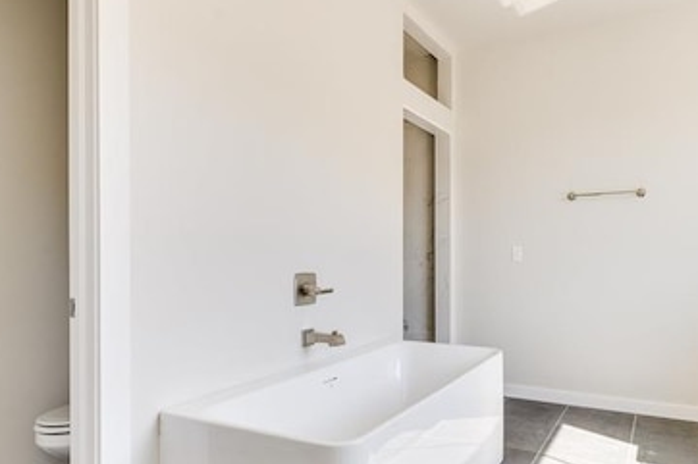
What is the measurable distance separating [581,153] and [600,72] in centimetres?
52

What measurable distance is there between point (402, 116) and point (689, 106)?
1724mm

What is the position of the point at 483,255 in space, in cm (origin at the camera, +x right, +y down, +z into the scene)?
(99, 17, 351)

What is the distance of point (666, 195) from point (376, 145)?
1.79 meters

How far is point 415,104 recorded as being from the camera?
3181 millimetres

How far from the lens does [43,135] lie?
92.7 inches

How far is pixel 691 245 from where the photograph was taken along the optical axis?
8.95ft

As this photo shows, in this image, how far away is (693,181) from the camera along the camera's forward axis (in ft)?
9.00

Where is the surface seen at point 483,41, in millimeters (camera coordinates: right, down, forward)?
(965, -1334, 3491)

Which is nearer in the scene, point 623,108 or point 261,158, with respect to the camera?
point 261,158

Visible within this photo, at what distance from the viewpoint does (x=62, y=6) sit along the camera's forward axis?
95.1 inches

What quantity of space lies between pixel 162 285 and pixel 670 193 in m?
2.81

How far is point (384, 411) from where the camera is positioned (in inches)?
95.0

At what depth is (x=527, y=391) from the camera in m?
3.26

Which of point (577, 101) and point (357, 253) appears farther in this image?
point (577, 101)

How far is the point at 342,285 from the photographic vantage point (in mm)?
2452

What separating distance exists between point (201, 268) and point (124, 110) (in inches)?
21.1

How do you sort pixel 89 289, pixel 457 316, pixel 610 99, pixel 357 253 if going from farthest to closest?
pixel 457 316, pixel 610 99, pixel 357 253, pixel 89 289

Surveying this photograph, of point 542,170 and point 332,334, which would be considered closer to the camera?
point 332,334

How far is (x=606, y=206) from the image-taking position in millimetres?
3018

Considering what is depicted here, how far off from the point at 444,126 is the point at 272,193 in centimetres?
186

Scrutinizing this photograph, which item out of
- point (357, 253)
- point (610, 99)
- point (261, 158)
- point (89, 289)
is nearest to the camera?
point (89, 289)

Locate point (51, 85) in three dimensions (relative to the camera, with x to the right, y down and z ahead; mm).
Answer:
(-1239, -614, 2379)
